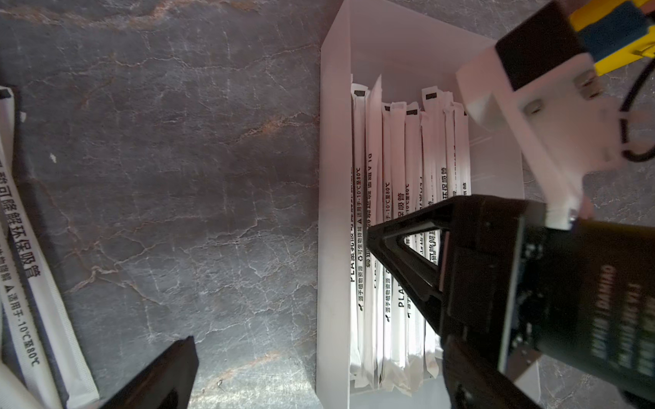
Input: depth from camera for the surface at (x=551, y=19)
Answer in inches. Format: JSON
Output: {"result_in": 4.6}
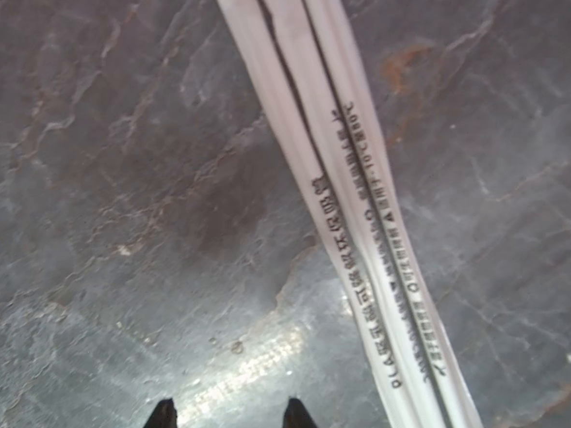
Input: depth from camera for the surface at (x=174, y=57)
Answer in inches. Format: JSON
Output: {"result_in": 4.9}
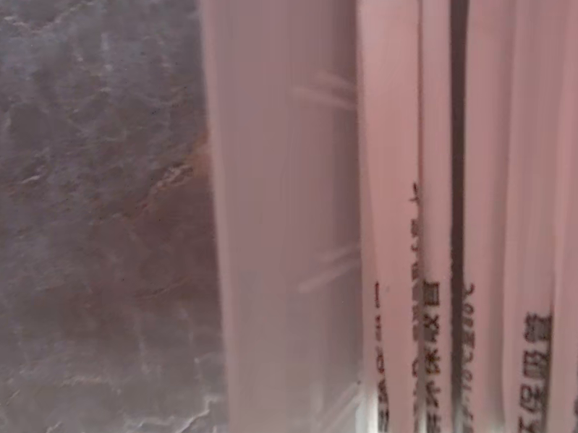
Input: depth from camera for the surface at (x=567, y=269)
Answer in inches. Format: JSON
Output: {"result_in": 3.6}
